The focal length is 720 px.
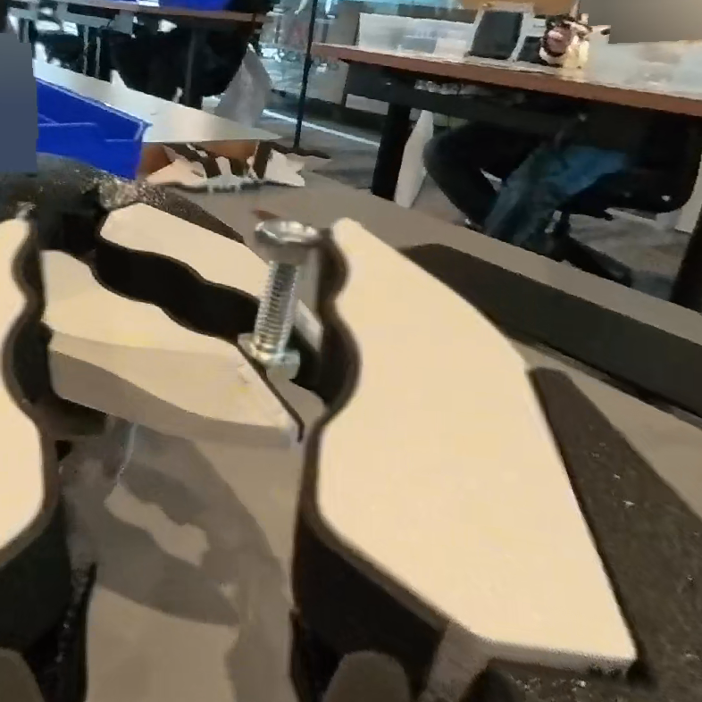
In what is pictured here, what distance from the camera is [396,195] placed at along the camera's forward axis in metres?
2.809

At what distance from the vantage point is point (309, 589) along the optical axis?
0.255 ft

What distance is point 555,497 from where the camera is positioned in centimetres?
8.2

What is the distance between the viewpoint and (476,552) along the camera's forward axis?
0.244 ft

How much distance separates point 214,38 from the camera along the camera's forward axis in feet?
11.339

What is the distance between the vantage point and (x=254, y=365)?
0.152 meters

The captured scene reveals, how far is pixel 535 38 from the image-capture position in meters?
2.009

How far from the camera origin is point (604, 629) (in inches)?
2.79
